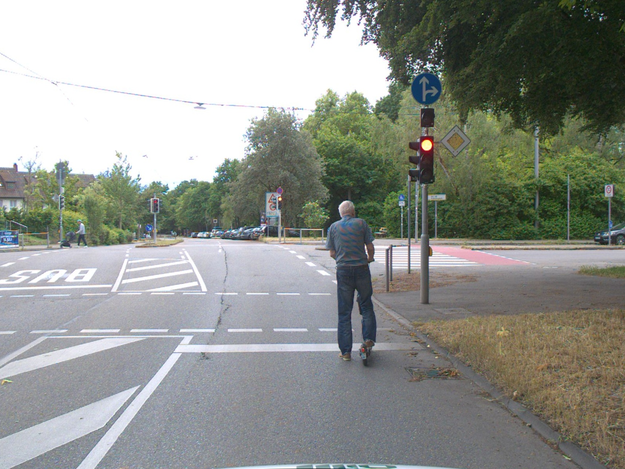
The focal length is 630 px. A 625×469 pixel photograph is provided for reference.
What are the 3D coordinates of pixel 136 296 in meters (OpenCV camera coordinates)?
(-3.79, 1.26, 13.63)

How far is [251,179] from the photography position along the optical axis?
173ft

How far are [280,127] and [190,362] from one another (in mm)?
45110

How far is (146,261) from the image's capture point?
23563mm

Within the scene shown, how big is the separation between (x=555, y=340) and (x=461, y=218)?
37.4 meters

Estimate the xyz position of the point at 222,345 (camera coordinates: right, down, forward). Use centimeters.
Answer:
(-117, 137, 822)

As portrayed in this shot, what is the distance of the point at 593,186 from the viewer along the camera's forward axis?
43.2 meters

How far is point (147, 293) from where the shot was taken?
13.9 m

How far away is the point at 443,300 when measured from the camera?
41.5ft

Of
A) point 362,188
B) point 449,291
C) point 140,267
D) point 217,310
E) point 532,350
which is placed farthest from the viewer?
point 362,188

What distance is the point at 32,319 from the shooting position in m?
10.3

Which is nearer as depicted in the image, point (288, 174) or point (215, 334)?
point (215, 334)

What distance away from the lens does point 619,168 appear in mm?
48200

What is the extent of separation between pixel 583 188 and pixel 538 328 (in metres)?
39.1

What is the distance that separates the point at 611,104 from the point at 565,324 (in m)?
12.0

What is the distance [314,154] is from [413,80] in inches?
1590

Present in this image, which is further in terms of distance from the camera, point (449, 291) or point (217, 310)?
point (449, 291)

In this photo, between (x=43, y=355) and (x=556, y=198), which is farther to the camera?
(x=556, y=198)

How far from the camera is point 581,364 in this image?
228 inches

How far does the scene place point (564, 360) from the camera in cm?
592

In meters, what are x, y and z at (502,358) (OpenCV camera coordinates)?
(1.89, 1.17, 6.27)

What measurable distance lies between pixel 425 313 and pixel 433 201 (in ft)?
112

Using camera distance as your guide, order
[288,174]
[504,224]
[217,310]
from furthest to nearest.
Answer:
[288,174]
[504,224]
[217,310]
